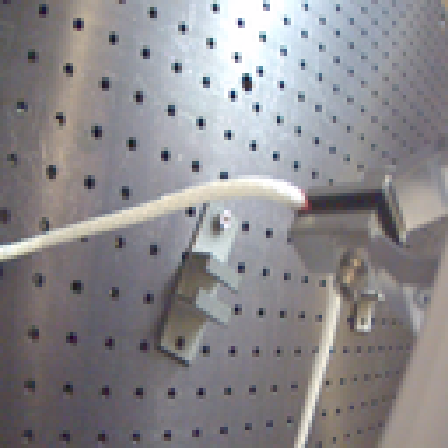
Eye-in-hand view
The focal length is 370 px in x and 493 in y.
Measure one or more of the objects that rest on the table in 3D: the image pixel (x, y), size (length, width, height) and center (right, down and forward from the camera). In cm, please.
1. gray metal bracket: [204, 267], [8.7, 3.1, 2.8], [-1.1, 3.1, 25.0] cm

